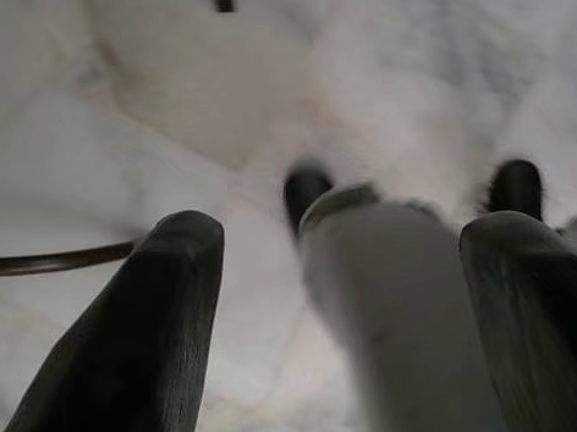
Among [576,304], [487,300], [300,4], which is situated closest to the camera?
[576,304]

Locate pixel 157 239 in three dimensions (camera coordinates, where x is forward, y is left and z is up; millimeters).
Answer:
(83, 22, -4)

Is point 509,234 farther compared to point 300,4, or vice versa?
point 300,4

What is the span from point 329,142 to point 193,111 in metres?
0.177

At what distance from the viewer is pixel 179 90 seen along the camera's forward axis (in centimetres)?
62.3

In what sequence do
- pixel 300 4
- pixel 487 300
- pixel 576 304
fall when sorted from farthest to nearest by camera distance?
1. pixel 300 4
2. pixel 487 300
3. pixel 576 304

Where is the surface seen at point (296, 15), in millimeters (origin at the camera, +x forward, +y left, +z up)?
(609, -10, 251)

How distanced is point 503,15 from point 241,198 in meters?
0.410

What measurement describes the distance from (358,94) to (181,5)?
24.6cm

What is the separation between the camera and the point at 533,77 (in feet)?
2.047

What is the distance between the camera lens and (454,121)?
0.633 metres

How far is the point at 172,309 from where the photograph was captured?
0.067m

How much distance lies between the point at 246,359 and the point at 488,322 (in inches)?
24.00

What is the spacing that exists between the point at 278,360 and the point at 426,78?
0.419 metres

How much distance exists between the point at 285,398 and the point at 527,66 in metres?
0.545

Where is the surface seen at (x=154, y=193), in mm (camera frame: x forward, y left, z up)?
(644, 172, 29)

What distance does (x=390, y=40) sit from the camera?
2.019 feet

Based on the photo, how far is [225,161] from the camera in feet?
2.091

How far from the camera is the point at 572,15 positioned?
61.2 cm

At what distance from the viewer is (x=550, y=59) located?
620 mm

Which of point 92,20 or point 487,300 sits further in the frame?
point 92,20

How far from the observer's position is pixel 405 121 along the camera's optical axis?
0.632m

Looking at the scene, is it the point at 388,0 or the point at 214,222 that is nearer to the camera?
the point at 214,222
